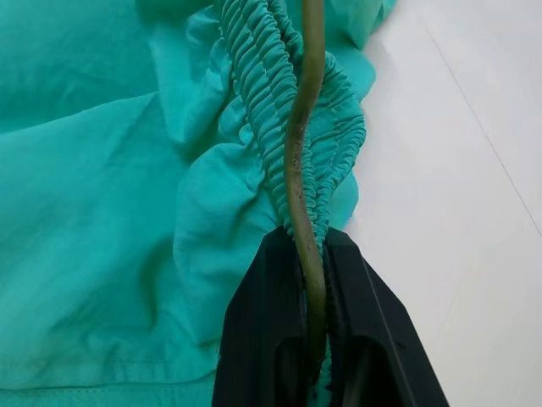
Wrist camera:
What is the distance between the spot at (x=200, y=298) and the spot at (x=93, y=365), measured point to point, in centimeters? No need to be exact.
They're about 4 cm apart.
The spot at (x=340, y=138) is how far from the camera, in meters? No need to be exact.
0.10 m or so.
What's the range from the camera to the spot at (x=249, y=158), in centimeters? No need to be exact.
Depth: 10 cm.
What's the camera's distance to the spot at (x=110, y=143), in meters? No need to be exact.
Approximately 0.11 m.
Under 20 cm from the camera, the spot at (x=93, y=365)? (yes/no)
Yes
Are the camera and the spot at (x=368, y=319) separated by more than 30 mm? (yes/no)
Yes
